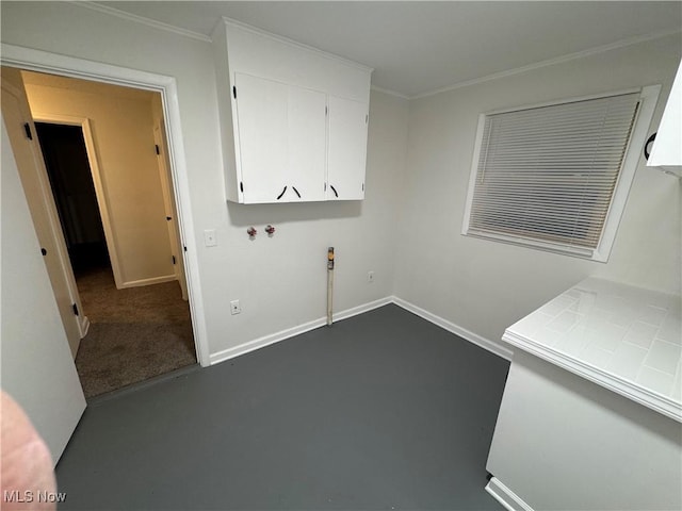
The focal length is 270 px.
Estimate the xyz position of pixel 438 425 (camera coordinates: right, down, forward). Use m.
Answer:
(0.62, 1.08, 1.72)

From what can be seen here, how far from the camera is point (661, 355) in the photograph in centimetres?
103

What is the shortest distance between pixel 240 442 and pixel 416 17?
8.36 feet

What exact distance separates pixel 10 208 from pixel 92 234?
4104 millimetres

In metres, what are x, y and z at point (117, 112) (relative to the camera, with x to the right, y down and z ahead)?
(-2.58, -1.66, 3.13)

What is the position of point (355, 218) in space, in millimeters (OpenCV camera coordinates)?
(147, -376, 2760)

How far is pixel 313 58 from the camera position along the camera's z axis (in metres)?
1.85

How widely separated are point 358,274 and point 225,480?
203 centimetres

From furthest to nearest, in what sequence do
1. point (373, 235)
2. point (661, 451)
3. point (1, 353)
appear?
point (373, 235), point (1, 353), point (661, 451)

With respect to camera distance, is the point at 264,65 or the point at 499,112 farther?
the point at 499,112

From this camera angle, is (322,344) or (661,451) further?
(322,344)

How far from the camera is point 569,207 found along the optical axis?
1891 mm

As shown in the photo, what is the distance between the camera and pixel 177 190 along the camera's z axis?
179cm

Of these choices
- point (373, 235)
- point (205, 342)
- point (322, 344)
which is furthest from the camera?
point (373, 235)

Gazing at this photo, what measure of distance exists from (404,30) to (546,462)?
2.27 meters

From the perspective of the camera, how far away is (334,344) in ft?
8.27

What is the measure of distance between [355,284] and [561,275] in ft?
5.85

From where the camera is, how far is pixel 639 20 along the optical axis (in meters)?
1.37

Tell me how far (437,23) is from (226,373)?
2685mm

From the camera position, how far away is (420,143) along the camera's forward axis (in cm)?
277

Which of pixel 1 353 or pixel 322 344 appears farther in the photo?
pixel 322 344

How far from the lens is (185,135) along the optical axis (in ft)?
5.71

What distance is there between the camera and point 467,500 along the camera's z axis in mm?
1312
